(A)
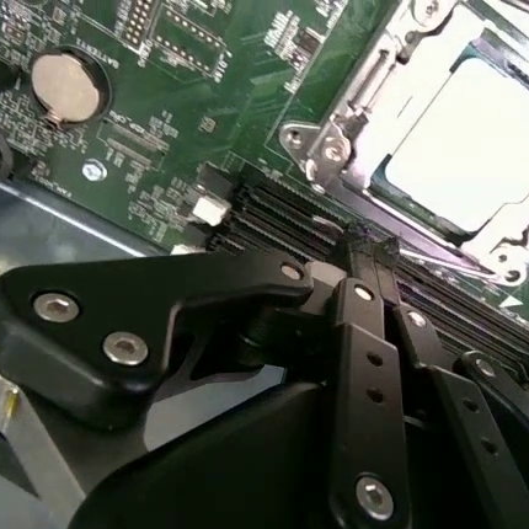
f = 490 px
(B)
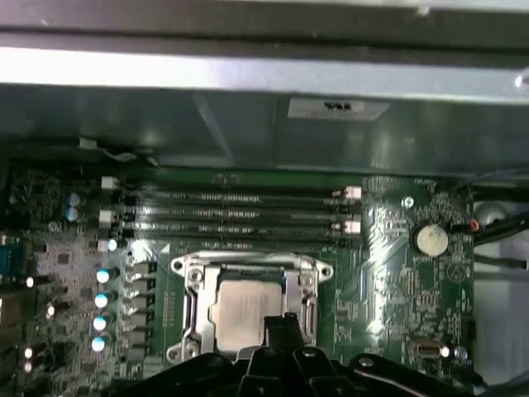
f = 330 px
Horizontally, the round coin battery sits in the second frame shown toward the right.
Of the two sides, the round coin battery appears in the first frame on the left.
